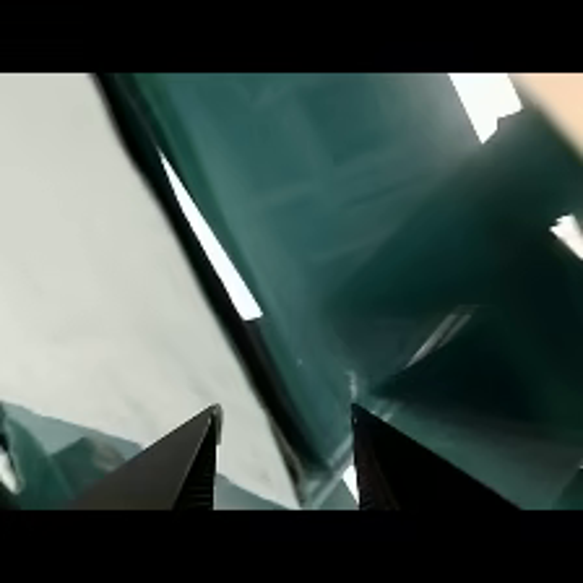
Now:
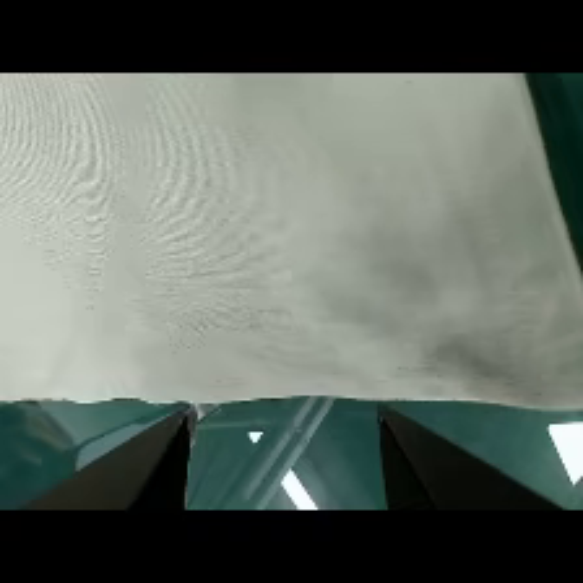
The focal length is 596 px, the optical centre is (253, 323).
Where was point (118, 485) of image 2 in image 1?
on the gripper
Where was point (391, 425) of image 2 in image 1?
on the gripper
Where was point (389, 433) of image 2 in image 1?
on the gripper
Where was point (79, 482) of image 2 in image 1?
on the gripper
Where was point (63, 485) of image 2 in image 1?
on the gripper
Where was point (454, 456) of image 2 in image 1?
on the gripper
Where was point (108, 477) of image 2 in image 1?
on the gripper
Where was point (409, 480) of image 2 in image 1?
on the gripper
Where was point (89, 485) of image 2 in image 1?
on the gripper
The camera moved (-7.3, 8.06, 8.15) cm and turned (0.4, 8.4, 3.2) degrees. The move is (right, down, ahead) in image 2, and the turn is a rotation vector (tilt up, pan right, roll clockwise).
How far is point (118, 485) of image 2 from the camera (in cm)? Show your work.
Same point in image 1: it moves with the camera, so can't triangulate
Depth ≈ 13.9 cm
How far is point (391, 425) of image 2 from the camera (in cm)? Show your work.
Same point in image 1: it moves with the camera, so can't triangulate
Depth ≈ 17.5 cm
